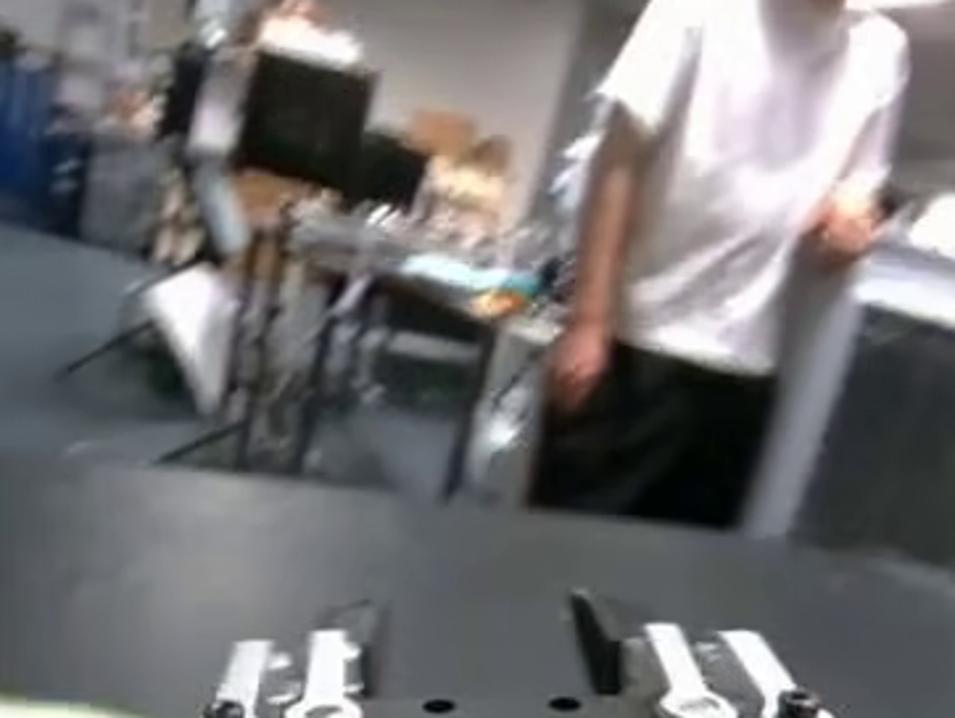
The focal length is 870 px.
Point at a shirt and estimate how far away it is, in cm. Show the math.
Position in the image: (755, 80)
Edges: (623, 339), (817, 3)
Apparent span = √((817 − 623)² + (339 − 3)²) = 388 px
Actual span ≈ 53.7 cm
Distance = focal length × actual span ÷ apparent span = 870 × 53.7 ÷ 388 = 120.4 cm
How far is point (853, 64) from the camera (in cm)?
126.2
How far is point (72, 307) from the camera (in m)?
4.28
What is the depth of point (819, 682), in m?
0.56
